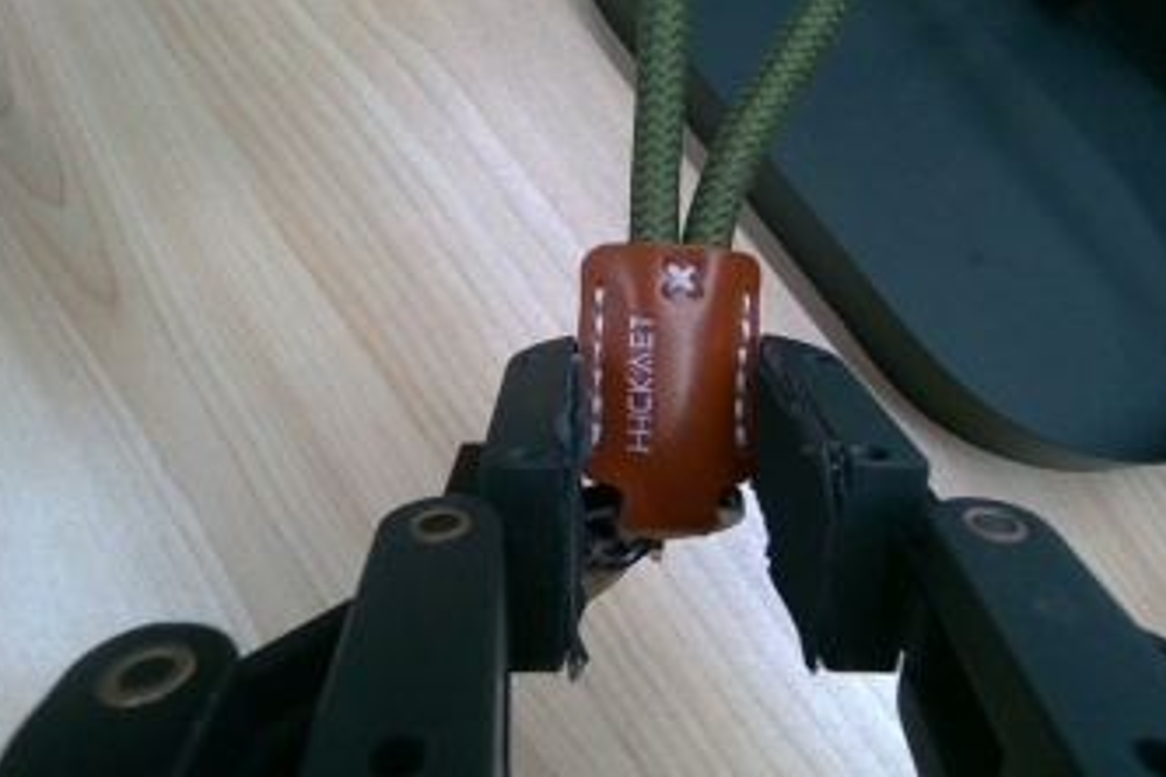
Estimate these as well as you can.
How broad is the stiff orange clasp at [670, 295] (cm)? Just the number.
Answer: 2.1
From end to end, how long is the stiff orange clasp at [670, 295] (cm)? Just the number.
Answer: 3.7
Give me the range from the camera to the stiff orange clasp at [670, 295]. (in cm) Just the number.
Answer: 9.6
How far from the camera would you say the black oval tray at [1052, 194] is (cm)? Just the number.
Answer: 25.3
